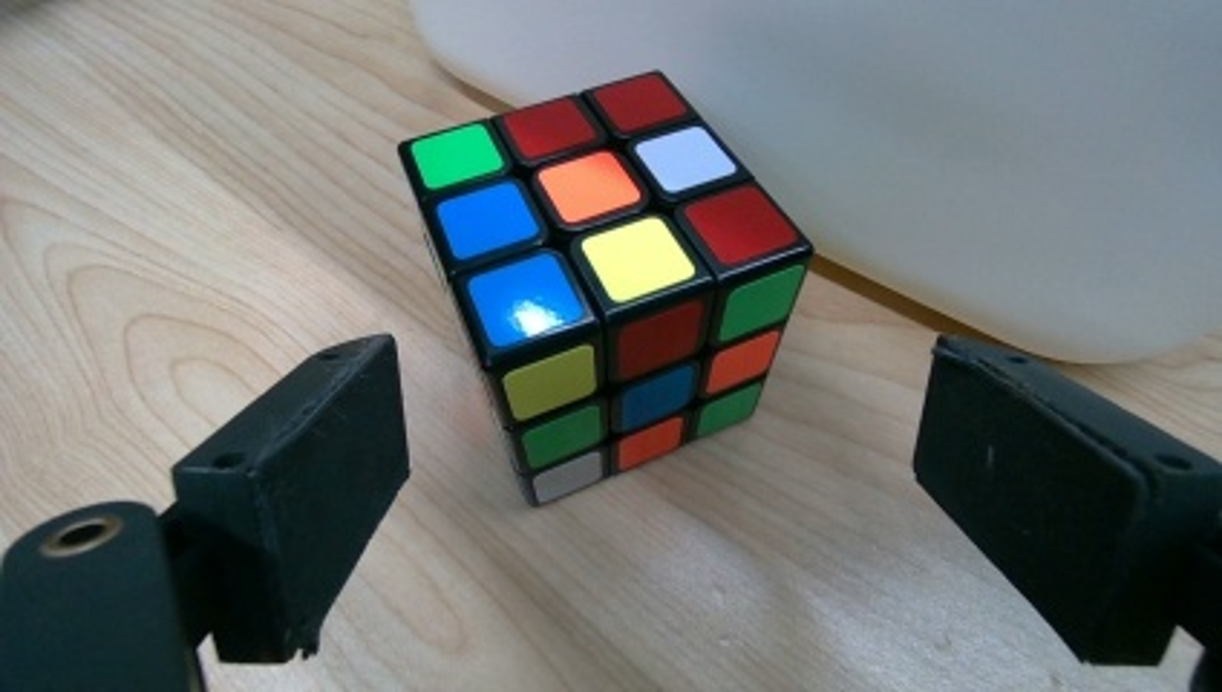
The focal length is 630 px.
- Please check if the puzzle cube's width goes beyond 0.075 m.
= No.
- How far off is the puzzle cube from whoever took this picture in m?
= 0.099
